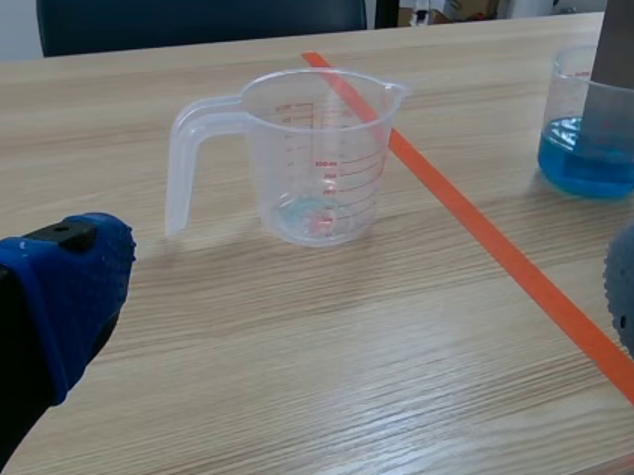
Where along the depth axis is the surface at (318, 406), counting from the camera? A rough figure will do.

Maybe 27 centimeters.

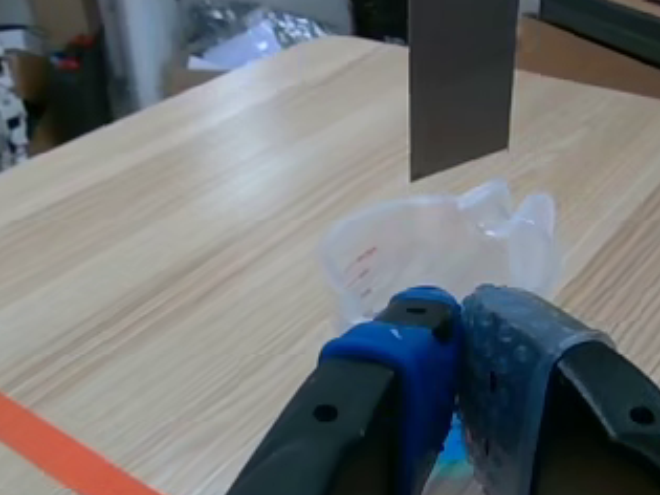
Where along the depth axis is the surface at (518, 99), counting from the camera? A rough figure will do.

Maybe 69 centimeters.

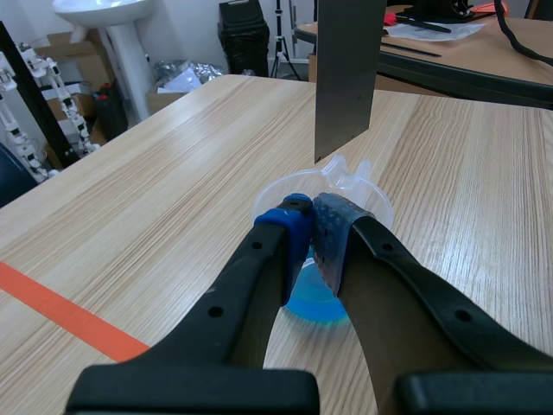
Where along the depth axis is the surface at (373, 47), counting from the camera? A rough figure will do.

Maybe 15 centimeters.

